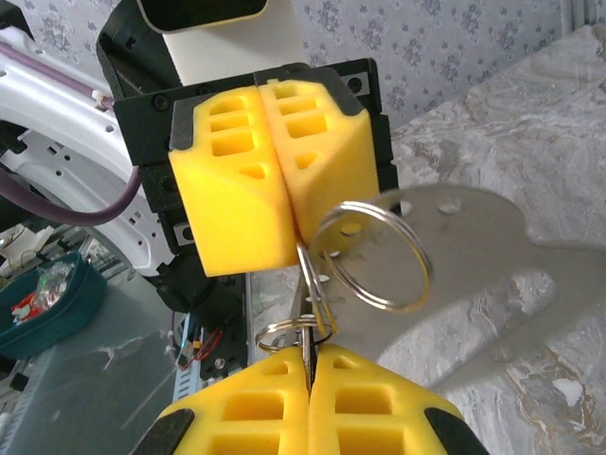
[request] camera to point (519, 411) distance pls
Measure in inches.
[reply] 11.9
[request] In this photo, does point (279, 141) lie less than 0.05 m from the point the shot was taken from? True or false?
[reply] false
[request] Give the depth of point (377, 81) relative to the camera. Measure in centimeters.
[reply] 15.3
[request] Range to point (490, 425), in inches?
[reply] 12.0
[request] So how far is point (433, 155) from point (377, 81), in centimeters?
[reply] 48.2
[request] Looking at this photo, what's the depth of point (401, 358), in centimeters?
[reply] 38.3
